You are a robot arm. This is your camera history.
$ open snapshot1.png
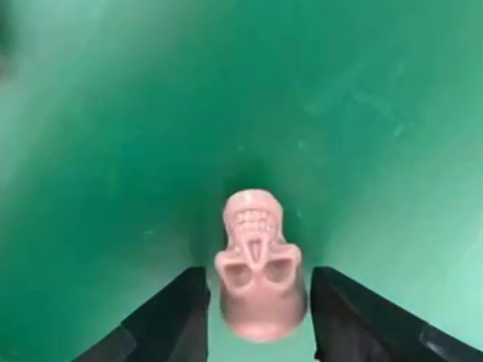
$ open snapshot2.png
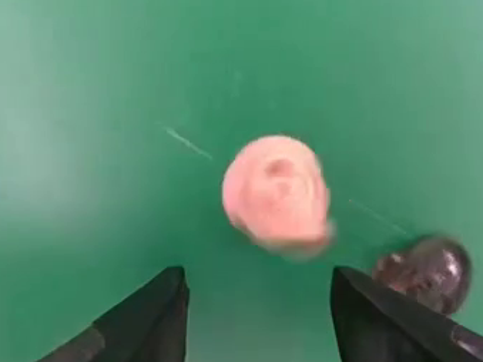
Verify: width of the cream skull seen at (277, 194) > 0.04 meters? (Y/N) N
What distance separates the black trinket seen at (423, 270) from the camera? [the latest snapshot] ~0.118 meters
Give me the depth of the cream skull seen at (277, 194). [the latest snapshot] ~0.117 meters
